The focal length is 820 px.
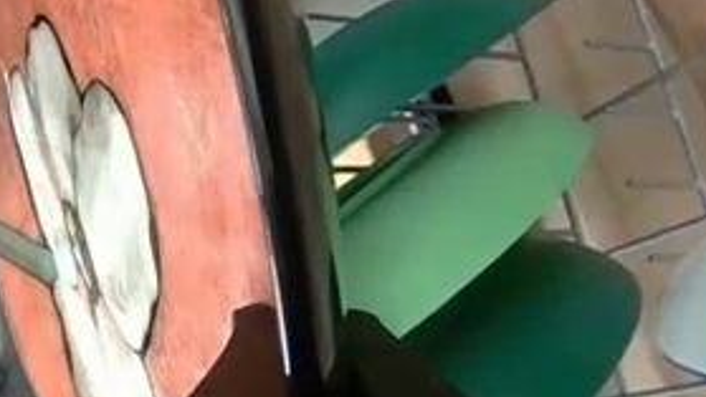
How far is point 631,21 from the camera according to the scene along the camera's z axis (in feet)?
1.49

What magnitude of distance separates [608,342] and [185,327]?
0.610ft

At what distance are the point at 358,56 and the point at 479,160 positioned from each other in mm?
56

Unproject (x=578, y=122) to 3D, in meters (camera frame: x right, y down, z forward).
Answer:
(0.077, -0.026, 0.303)

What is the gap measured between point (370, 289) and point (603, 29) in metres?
0.27

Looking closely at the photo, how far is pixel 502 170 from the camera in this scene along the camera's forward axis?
0.28 meters

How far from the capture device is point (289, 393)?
7.9cm

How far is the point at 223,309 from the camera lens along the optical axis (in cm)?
11.2

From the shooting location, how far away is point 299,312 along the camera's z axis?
79 mm

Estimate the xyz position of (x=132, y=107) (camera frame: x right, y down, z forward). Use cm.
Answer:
(-3.4, -1.4, 12.2)

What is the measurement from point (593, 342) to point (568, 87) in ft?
0.81

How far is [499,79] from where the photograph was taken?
535 mm

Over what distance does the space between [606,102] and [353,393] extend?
41.1cm

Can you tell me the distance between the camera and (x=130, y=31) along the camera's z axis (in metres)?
0.12

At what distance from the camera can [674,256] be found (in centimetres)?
43.2

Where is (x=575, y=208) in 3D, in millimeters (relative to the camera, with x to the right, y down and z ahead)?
(122, 6, 484)

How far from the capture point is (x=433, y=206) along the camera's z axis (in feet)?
0.89
